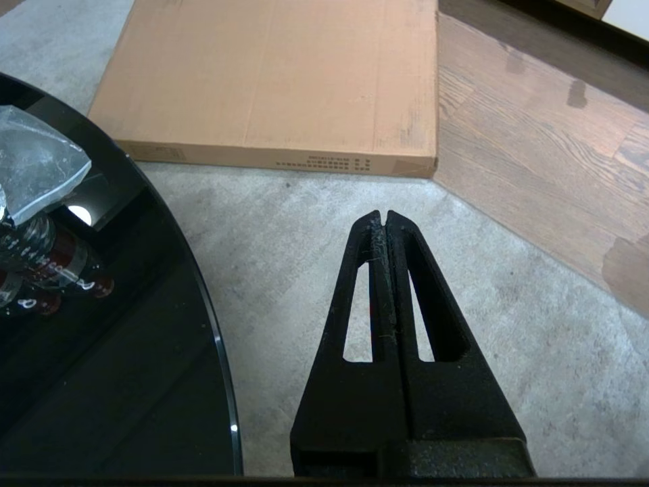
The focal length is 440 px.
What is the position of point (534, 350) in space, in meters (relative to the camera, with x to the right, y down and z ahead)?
(0.353, 0.180, 0.726)

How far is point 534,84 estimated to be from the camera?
3.233 feet

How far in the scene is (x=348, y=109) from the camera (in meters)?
0.885

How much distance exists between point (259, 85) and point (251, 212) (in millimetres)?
265

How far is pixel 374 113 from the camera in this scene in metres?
0.877

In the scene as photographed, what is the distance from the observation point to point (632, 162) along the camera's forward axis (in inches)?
34.58

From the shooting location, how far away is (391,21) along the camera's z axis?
99.3cm

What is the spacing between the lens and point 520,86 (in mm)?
987

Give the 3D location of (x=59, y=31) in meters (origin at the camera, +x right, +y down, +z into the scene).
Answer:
(-0.676, -0.541, 1.164)

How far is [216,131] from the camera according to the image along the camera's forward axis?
0.876 meters

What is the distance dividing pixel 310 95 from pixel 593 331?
0.686m

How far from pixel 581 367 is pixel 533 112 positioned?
0.550 m

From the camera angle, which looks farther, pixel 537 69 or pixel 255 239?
pixel 537 69

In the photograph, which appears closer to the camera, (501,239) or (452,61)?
(501,239)

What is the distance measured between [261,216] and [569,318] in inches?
23.34

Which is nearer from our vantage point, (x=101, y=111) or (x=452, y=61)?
(x=101, y=111)

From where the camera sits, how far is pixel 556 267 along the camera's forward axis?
2.579 feet
